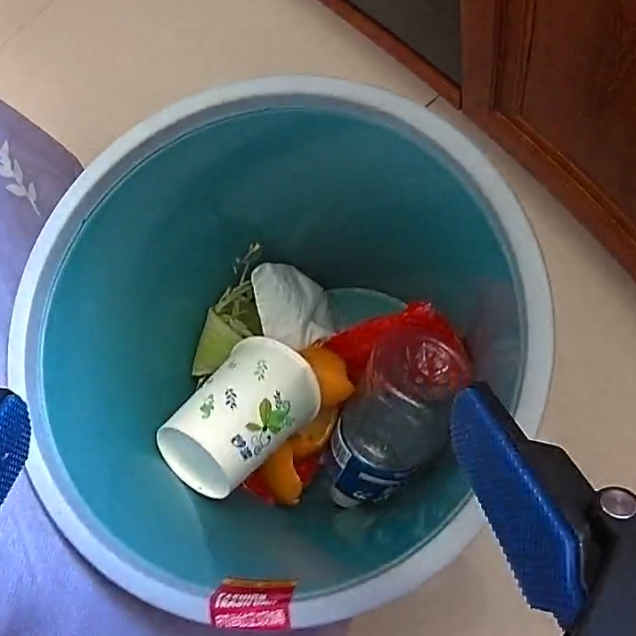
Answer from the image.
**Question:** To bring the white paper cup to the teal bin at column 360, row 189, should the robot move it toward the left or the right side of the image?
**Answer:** right

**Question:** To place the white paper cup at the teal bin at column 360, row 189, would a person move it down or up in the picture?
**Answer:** up

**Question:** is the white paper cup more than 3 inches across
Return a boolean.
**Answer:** False

